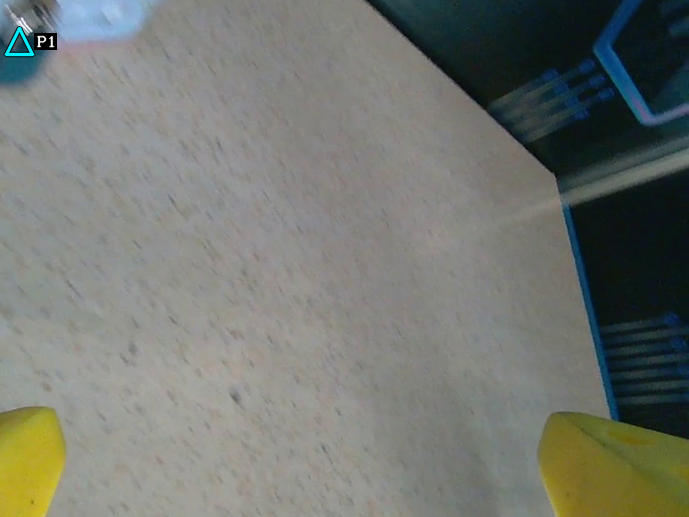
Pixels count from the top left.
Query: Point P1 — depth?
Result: The distance from the camera to point P1 is 20.6 centimetres.
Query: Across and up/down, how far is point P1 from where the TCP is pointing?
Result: You point straight at point P1 after moving 12.2 centimetres to the left and 6.3 centimetres up.
